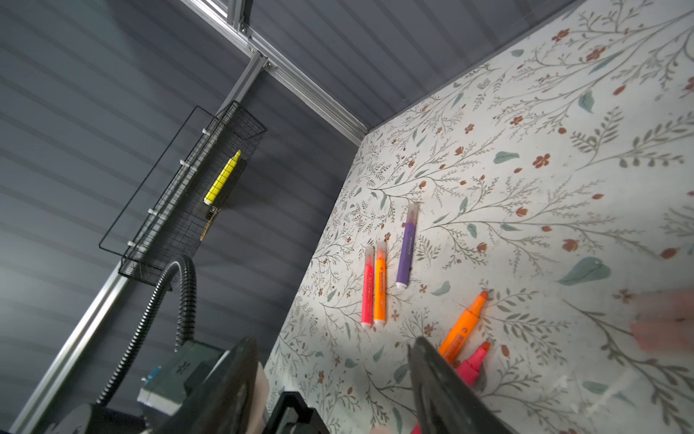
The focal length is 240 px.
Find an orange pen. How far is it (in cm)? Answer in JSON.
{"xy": [379, 273], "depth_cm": 38.7}
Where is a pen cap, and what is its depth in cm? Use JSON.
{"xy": [413, 207], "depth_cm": 40.1}
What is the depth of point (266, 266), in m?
0.66
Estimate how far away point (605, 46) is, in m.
0.27
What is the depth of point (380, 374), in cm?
31.1
